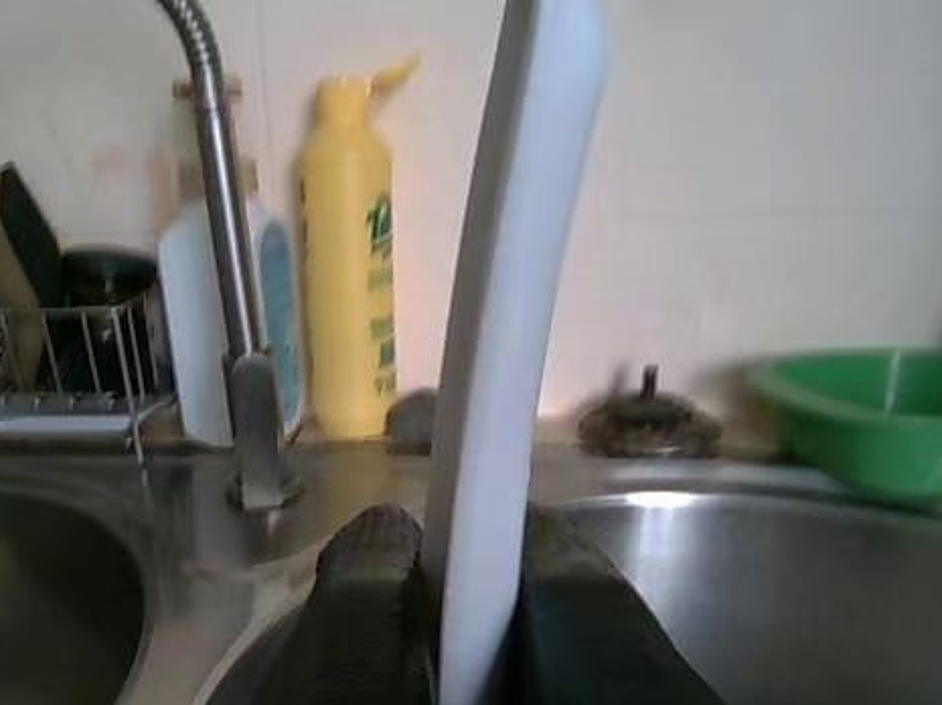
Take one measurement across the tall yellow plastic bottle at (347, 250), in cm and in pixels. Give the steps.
Actual size ≈ 18.9 cm
Edges: (335, 439), (359, 75)
Size in pixels = sqrt((359 - 335)^2 + (439 - 75)^2) = 365 px
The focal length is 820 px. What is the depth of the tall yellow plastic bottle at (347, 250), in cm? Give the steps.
Distance = focal length * actual size / size in pixels = 820 * 18.9 / 365 = 42.5 cm
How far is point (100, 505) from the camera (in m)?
0.410
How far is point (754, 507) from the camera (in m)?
0.383
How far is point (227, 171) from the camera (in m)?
0.350
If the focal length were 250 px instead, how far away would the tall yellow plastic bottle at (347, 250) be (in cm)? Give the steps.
Distance = focal length * actual size / size in pixels = 250 * 18.9 / 365 = 12.9 cm
